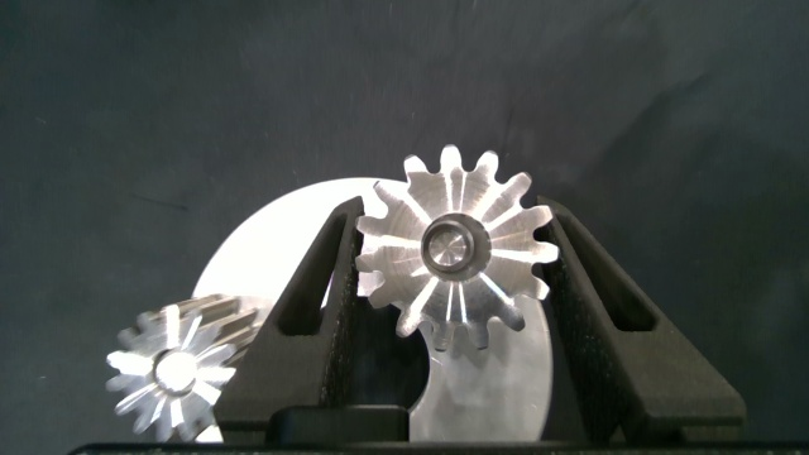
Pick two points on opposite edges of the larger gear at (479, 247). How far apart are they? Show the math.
True span ≈ 4.5 cm
Endpoints: (364, 247), (556, 247)
Span in pixels = 556 - 364 = 192 px
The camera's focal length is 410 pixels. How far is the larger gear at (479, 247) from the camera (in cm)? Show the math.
Distance = focal length × true span / span in pixels = 410 × 4.5 / 192 = 9.6 cm
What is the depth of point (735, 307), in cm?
14.7
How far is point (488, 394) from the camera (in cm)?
13.8
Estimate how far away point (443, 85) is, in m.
0.155
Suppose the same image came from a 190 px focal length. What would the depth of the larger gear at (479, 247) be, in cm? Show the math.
Distance = focal length × true span / span in pixels = 190 × 4.5 / 192 = 4.5 cm
